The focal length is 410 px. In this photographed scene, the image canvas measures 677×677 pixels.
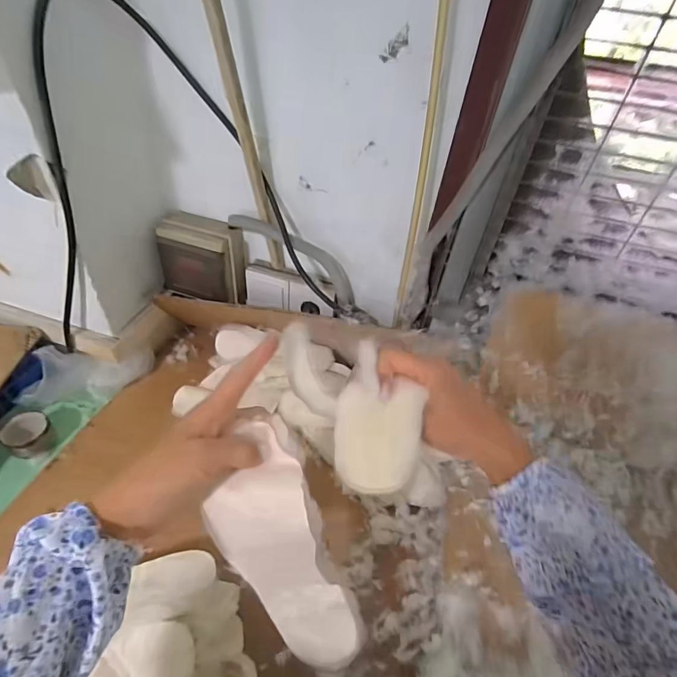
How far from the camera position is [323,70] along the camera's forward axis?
21.43 inches

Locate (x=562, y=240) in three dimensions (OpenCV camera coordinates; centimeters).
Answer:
(30.7, -13.5, 56.3)

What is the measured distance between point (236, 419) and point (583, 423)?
0.543 meters

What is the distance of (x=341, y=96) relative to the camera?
0.558 meters

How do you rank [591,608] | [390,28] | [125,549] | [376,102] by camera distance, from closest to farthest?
[125,549], [591,608], [390,28], [376,102]

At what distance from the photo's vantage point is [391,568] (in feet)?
1.770

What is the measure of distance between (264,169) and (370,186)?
6.78 inches

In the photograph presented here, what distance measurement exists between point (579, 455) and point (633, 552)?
1.197 feet

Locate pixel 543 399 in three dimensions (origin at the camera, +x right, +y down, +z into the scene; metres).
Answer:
(0.311, 0.092, 0.623)

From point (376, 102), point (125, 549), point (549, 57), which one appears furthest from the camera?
point (376, 102)

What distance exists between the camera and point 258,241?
2.515 ft

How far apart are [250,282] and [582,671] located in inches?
26.37

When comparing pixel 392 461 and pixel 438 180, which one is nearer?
pixel 392 461

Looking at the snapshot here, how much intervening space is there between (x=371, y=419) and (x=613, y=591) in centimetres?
19.4

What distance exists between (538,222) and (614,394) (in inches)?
10.99

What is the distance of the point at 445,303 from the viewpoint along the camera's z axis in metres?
0.665

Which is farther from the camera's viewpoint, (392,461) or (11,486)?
(11,486)

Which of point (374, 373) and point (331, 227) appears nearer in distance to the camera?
point (374, 373)

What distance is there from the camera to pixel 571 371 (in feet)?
2.001

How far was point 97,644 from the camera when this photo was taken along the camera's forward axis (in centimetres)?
22.5

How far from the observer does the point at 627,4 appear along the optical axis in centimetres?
41.7

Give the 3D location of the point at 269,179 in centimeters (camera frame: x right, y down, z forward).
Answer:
(-11.1, -25.5, 65.7)

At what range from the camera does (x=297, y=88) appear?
56.6 cm
